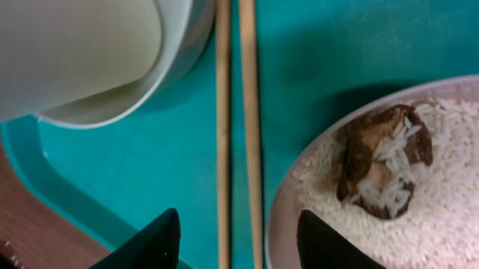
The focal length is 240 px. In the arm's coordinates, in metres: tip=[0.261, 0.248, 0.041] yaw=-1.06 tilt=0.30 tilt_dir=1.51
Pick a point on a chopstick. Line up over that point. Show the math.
Chopstick: pixel (248, 81)
Where the gripper would land: (257, 176)
Offset right in the picture ≈ -0.005 m
Offset up in the picture ≈ 0.052 m
Picture right, in the arm's axes = (cos(yaw), sin(yaw)) = (cos(-1.06), sin(-1.06)) = (0.489, -0.872)
Picture up, in the arm's axes = (-sin(yaw), cos(yaw)) = (0.872, 0.489)
Move = offset right × picture right + offset up × picture up = -0.005 × (0.489, -0.872) + 0.052 × (0.872, 0.489) = (0.043, 0.030) m
New position = tip + move = (0.261, 0.248) + (0.043, 0.030) = (0.304, 0.278) m
Distance to move = √(0.043² + 0.030²) = 0.052 m
Lined up before moving (within 0.02 m)? 0.052 ≥ 0.02, so no
